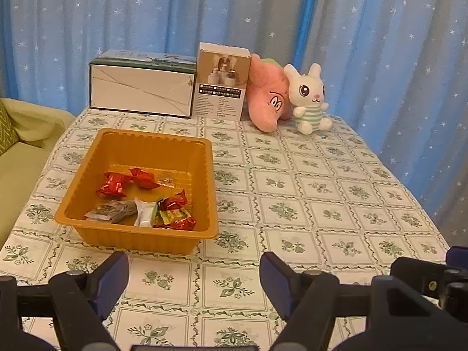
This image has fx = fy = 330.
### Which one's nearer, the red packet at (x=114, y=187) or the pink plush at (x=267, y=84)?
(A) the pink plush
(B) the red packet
B

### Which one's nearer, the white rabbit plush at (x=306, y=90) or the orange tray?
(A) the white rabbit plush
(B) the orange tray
B

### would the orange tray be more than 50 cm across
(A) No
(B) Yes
A

